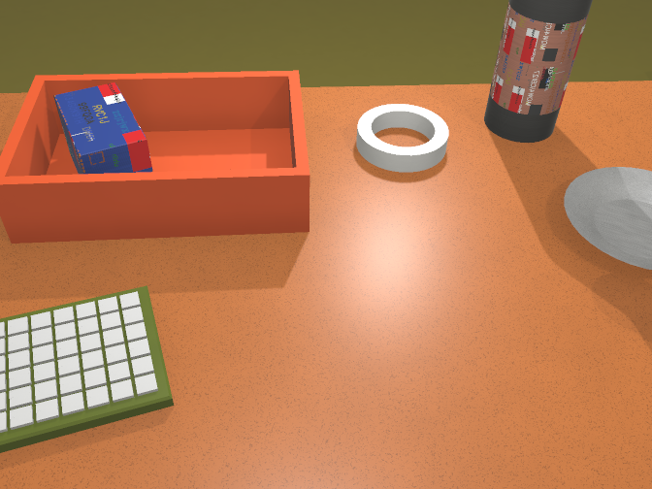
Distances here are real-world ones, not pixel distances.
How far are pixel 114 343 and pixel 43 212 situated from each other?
0.17 m

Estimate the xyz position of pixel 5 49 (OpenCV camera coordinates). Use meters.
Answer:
(-1.202, -0.729, 2.583)

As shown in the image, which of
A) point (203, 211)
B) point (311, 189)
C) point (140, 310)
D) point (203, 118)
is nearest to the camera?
point (140, 310)

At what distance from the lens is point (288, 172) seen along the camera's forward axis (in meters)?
0.67

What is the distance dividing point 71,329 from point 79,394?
0.07 m

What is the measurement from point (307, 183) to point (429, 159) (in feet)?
0.61

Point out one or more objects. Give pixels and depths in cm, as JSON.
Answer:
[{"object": "box", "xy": [102, 131], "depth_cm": 69.7}, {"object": "plate", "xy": [647, 219], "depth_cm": 73.6}]

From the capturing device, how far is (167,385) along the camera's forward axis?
557 millimetres

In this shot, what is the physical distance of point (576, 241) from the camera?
714mm

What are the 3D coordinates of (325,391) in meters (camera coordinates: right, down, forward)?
(0.000, 0.123, 0.573)

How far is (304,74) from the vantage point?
2.51 meters

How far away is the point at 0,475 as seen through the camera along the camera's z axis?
20.17 inches

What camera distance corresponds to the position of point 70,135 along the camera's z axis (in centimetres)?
69.2

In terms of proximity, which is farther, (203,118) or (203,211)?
(203,118)

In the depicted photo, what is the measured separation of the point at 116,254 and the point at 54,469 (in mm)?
230

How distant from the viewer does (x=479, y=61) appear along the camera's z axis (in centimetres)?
260.9

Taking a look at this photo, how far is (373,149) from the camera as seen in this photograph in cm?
78.9

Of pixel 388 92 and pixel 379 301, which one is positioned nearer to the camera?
pixel 379 301
